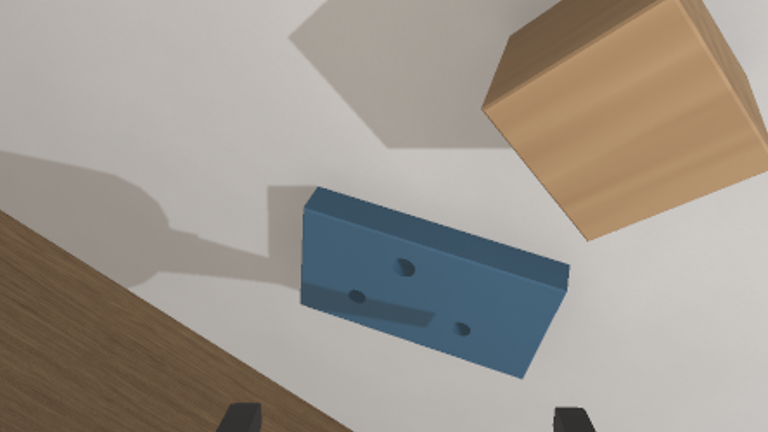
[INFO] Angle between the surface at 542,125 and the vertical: 90°
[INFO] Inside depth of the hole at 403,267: 0.4 cm
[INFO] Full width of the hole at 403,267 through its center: 0.7 cm
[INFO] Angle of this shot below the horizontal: 46°
